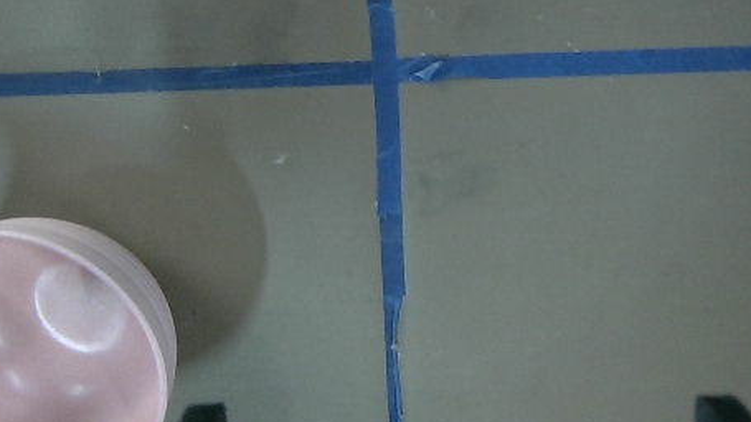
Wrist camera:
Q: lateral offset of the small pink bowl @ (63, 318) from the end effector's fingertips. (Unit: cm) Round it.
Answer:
left: 16 centimeters
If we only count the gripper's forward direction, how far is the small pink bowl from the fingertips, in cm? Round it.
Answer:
18 centimeters
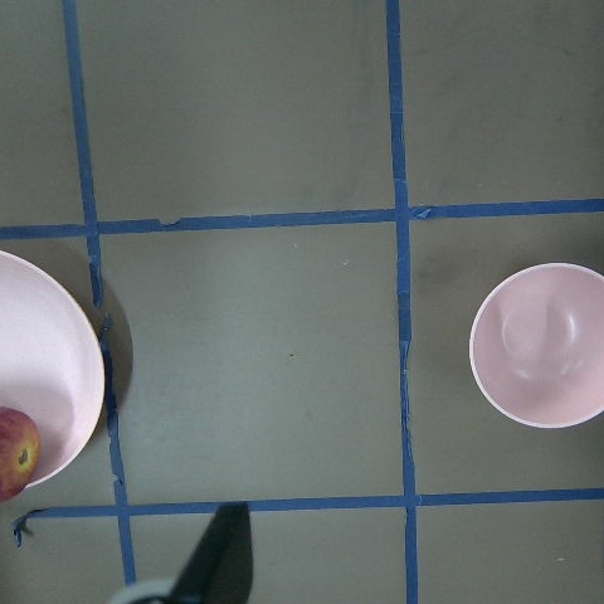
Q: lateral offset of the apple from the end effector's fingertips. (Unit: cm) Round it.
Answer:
left: 28 centimeters
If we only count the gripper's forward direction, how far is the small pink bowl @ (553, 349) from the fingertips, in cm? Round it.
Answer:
30 centimeters
